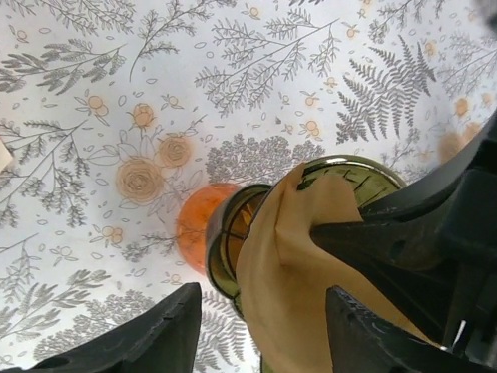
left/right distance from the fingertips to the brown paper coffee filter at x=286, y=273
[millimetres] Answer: 11 mm right
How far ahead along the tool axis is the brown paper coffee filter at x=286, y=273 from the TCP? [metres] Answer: roughly 0.022 m
